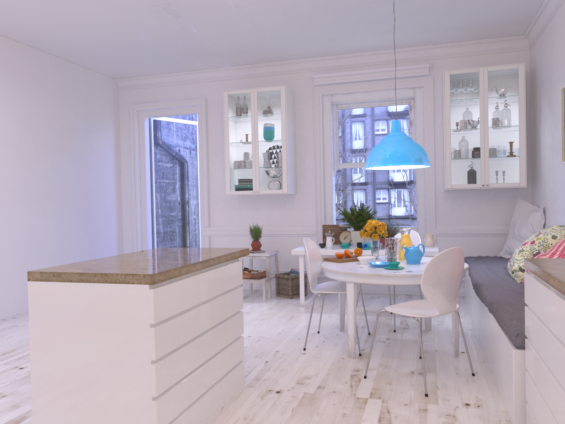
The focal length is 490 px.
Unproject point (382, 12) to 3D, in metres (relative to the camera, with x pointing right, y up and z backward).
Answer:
(0.96, 1.91, -4.69)

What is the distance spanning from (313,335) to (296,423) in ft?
5.43

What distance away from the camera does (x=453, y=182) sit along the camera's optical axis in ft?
17.6

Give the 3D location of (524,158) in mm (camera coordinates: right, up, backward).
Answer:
(2560, 568, -5166)

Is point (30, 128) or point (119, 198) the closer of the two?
point (30, 128)

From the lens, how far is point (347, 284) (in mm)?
3533

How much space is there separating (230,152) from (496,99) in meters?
3.10

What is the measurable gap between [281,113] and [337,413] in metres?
4.01

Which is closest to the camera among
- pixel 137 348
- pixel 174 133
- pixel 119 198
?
pixel 137 348

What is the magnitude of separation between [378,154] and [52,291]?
2.74 metres

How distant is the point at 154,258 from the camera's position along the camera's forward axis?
8.85 feet

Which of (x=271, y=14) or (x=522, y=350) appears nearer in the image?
(x=522, y=350)

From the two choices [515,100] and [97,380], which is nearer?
[97,380]

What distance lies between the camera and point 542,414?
1998 millimetres

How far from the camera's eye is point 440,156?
228 inches

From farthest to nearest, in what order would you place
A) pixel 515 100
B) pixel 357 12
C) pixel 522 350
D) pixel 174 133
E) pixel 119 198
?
pixel 174 133
pixel 119 198
pixel 515 100
pixel 357 12
pixel 522 350

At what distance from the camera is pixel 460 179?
17.6 feet

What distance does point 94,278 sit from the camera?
7.05 feet

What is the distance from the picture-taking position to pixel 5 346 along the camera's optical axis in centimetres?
401

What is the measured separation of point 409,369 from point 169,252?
176 cm

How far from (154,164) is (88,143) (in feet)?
3.52

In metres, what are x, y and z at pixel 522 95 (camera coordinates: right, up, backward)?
(2.53, 1.23, -5.16)

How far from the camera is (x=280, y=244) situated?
251 inches
